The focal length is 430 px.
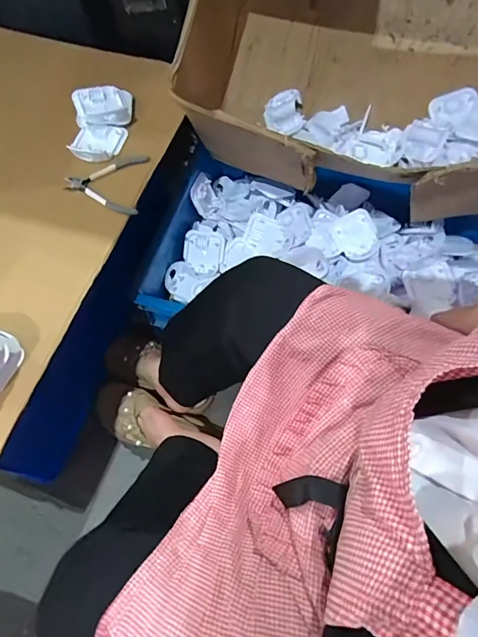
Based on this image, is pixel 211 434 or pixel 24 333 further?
pixel 211 434

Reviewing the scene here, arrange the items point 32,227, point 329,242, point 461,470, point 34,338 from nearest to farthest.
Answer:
point 461,470 < point 34,338 < point 32,227 < point 329,242

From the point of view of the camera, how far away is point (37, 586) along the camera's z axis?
799 millimetres

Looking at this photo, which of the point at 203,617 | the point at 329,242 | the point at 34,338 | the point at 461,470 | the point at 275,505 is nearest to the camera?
the point at 461,470

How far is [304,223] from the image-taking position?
3.169ft

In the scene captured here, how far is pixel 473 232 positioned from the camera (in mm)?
1032

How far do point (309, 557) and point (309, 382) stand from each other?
180mm

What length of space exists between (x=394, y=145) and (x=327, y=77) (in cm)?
21.5

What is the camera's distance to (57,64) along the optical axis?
0.80 meters

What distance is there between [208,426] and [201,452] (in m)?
0.11

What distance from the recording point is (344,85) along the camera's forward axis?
0.90 meters

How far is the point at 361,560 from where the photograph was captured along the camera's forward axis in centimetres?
28.0

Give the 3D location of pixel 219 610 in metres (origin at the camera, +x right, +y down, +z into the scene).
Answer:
(-0.019, 0.275, 0.426)

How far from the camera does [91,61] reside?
2.650ft

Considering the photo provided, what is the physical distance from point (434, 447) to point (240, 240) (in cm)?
71.8

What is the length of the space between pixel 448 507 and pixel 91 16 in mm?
1014

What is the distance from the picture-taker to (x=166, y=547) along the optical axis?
0.48 metres

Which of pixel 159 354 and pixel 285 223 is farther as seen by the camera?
pixel 285 223

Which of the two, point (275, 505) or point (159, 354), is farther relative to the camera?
point (159, 354)

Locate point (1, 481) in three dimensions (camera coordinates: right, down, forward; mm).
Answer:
(-448, 307, 824)

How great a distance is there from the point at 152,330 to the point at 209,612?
0.58 meters

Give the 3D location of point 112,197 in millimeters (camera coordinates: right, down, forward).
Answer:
(-204, -197, 681)

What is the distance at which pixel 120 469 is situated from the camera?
2.928ft
